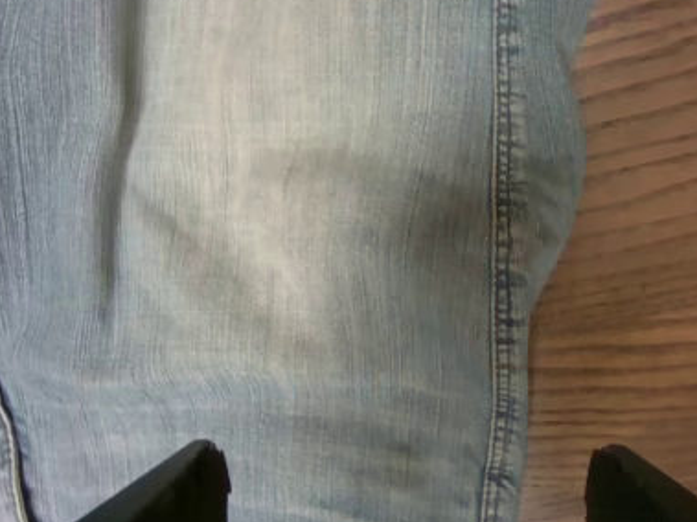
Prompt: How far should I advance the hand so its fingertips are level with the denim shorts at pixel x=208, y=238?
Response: About 15.9 cm, forward only.

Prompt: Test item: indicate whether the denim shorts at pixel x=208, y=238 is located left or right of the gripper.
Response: Left, that's it.

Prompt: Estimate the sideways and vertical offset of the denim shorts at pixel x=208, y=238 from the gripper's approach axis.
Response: Move 8.3 cm to the left and 2.6 cm down.

